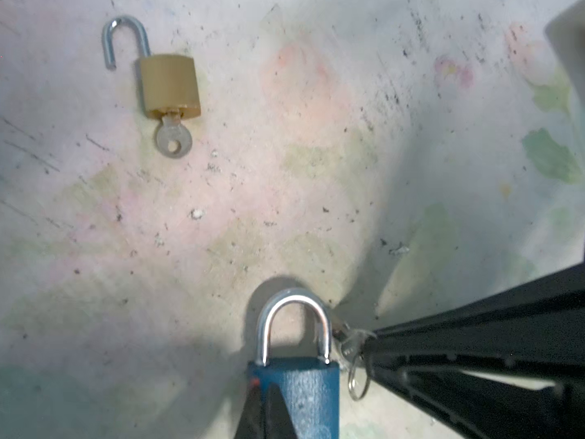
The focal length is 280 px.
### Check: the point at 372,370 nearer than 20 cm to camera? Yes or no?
yes

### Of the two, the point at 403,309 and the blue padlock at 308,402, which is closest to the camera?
the blue padlock at 308,402

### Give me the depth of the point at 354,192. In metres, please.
The camera is 0.139 m from the point at 354,192.

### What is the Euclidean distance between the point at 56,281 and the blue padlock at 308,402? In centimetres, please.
I get 10.1 cm.

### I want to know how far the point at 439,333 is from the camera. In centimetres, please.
The point at 439,333 sits about 10.1 cm away.

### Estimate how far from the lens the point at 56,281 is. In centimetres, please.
Around 8.9 cm.

